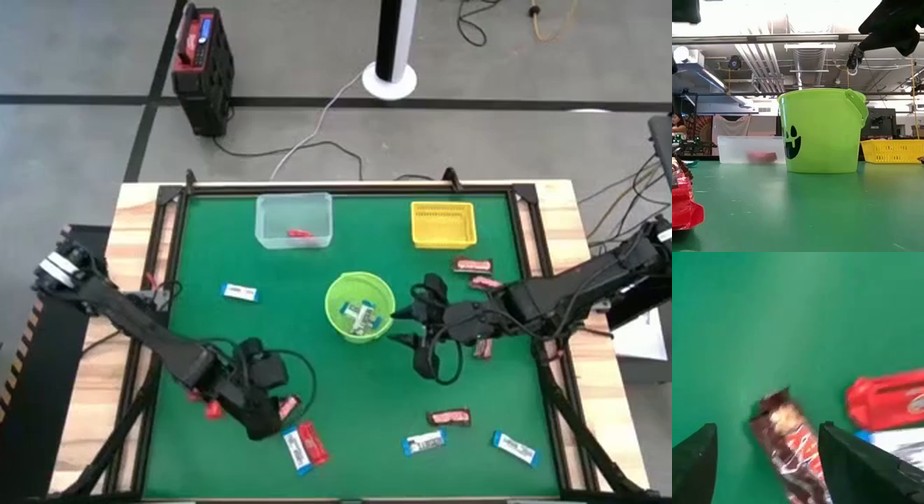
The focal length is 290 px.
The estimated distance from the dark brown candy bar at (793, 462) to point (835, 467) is 0.067 m.
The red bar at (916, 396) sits 0.196 m from the camera.
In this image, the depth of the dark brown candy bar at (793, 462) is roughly 0.155 m.
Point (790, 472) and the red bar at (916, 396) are 0.095 m apart.
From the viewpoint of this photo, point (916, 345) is 0.217 m away.
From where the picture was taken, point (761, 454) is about 0.174 m away.
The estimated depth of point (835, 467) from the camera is 0.092 m.
